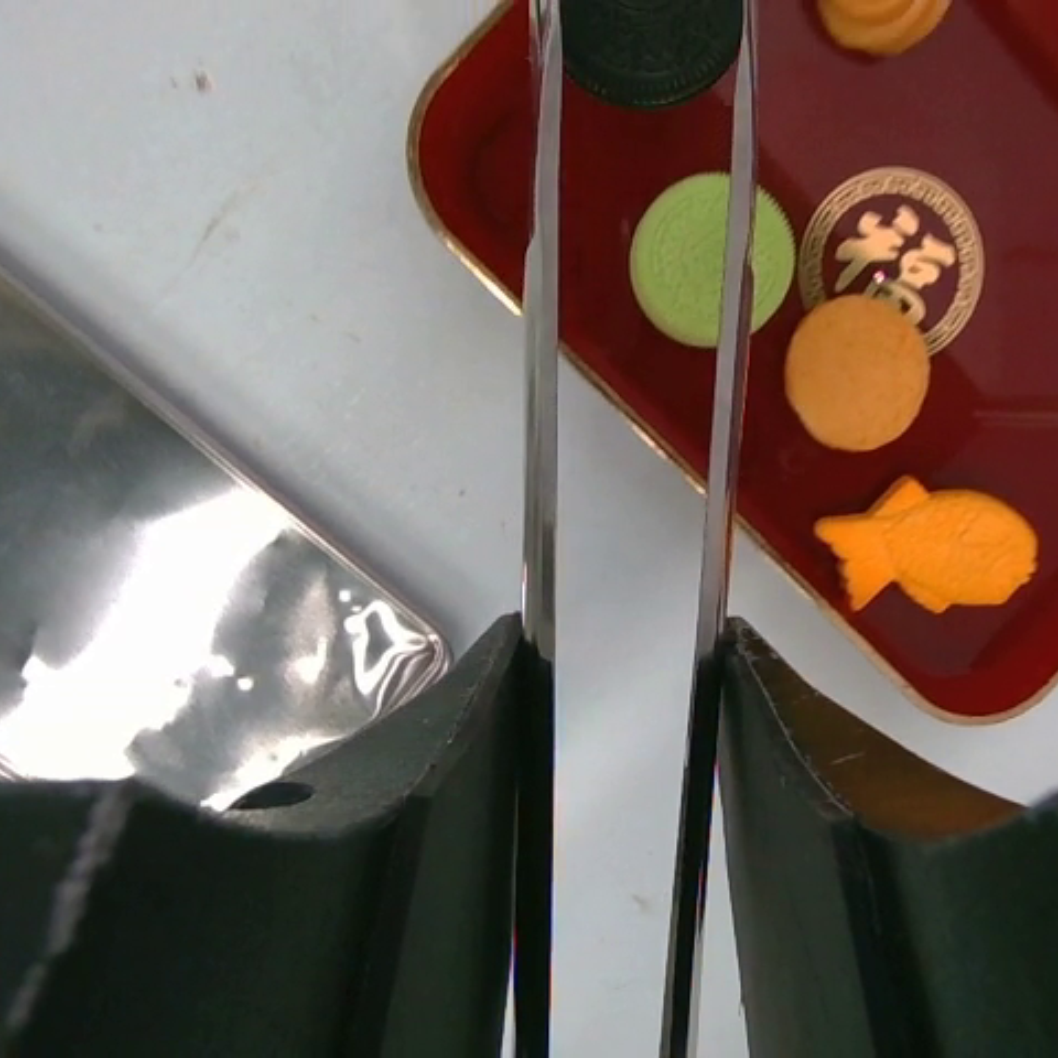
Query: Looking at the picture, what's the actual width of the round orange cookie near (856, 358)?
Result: Approximately 42 millimetres
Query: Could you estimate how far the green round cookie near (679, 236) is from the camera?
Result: Approximately 229 millimetres
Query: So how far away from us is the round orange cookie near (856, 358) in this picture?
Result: Approximately 240 millimetres
